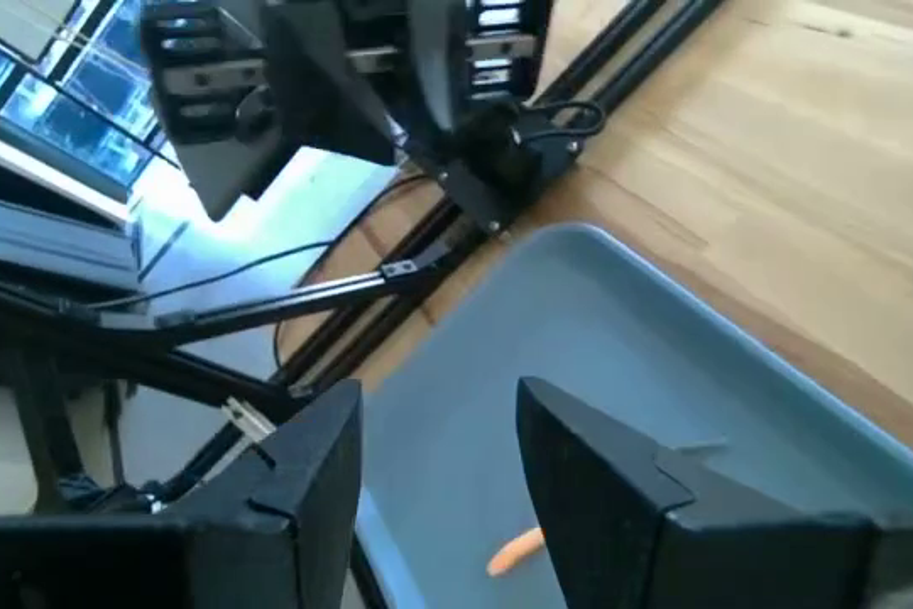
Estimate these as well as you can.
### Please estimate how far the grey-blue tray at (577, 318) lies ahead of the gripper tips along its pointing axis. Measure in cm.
approx. 35.7 centimetres

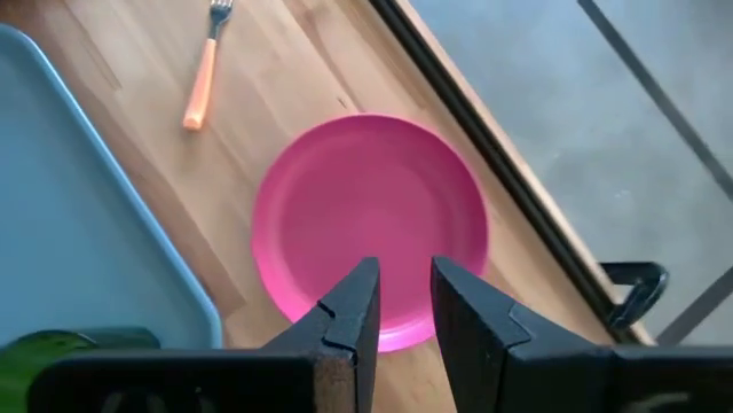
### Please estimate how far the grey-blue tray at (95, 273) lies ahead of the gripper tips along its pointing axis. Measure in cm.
approx. 22.8 centimetres

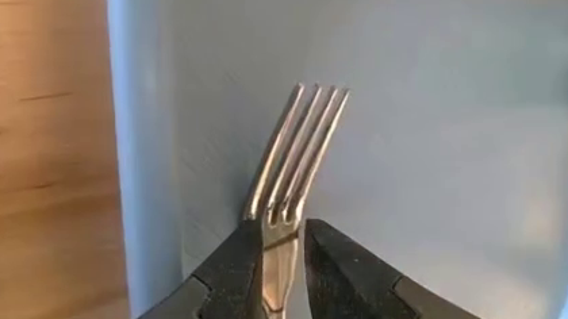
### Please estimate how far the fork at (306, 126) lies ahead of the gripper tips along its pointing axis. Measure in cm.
approx. 3.6 centimetres

